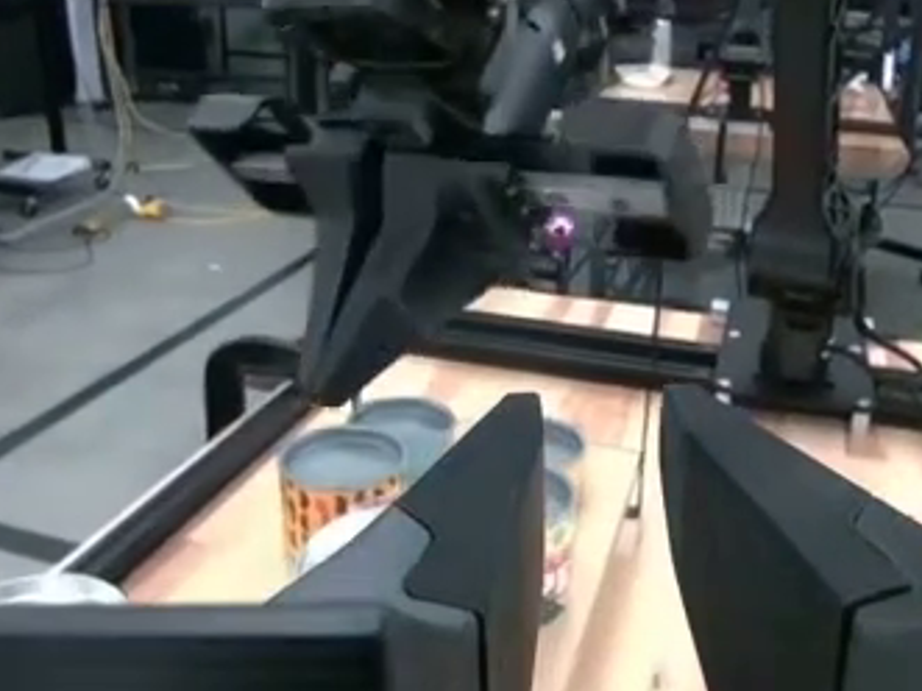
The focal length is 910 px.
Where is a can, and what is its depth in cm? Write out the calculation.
Location: (344, 466)
Edges: (284, 511), (390, 438)
Size in the image = sqrt((390 - 284)^2 + (511 - 438)^2) = 129 px
True size ≈ 6.4 cm
Distance = focal length * true size / size in the image = 910 * 6.4 / 129 = 45.1 cm
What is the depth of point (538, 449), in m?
0.088
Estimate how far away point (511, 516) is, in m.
0.071
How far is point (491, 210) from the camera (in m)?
0.273
